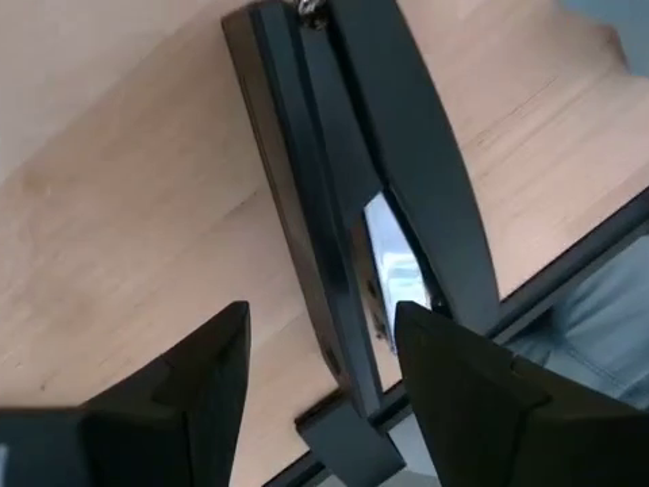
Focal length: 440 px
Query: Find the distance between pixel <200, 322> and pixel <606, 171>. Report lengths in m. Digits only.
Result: 0.173
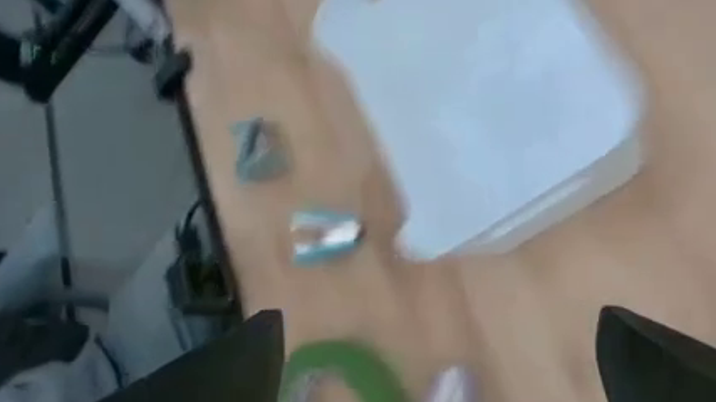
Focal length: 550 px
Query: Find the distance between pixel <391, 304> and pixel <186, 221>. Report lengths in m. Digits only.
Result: 0.225
